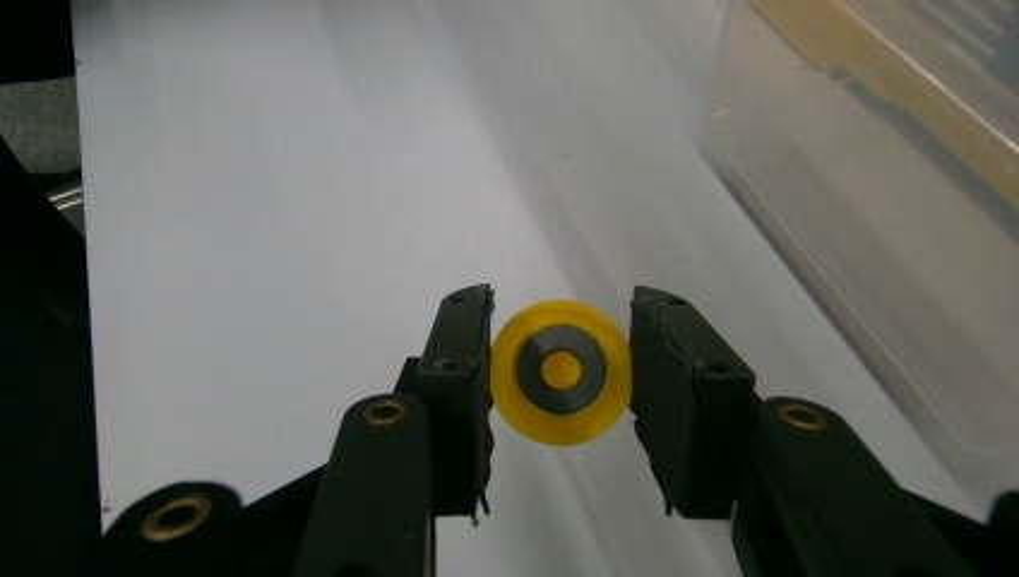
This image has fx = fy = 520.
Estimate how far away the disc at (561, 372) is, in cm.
8.4
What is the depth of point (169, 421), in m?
0.16
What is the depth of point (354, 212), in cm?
18.8
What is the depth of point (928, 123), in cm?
17.2
